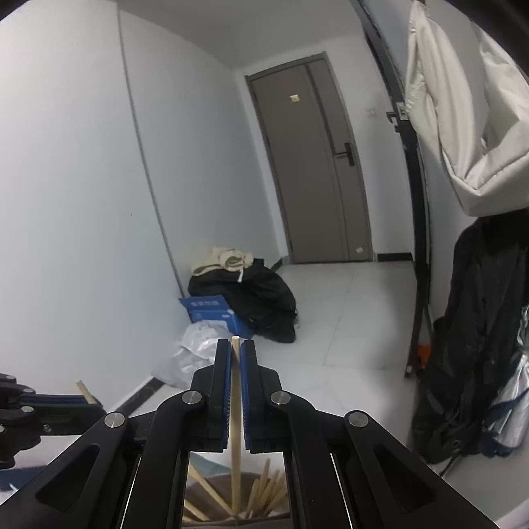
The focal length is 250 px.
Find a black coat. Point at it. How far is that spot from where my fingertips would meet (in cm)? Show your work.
Where the fingertips would meet: pixel (239, 350), depth ≈ 12.9 cm
Black coat: pixel (262, 300), depth ≈ 126.5 cm
Forward = object depth − fingertip depth = 126.5 − 12.9 = 113.6 cm
Right of the fingertips ≈ 12.8 cm
Down from the fingertips ≈ 5.8 cm
Distance = √(forward² + right² + down²) = √(113.6² + 12.8² + 5.8²) = 114.5 cm
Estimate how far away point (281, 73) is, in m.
1.74
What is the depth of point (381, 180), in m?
1.76
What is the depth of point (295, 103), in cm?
183.7
